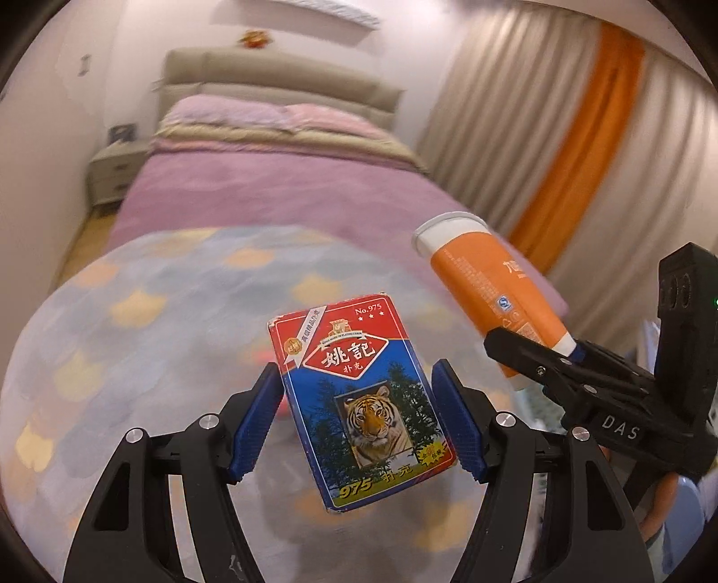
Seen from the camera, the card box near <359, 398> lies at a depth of 4.3 in.
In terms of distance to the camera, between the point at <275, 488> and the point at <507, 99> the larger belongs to the point at <507, 99>.
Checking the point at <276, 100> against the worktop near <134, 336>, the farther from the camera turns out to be the point at <276, 100>.
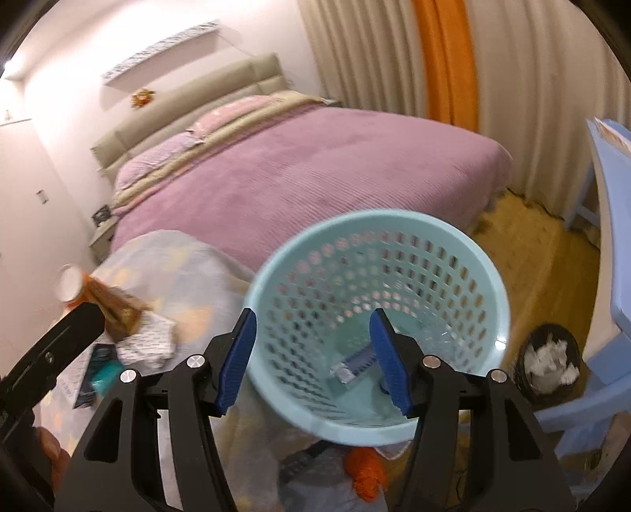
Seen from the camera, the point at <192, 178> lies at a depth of 47.0 in.
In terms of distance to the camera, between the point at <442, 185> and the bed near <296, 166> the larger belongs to the bed near <296, 166>.
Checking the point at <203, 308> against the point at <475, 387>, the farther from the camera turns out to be the point at <203, 308>.
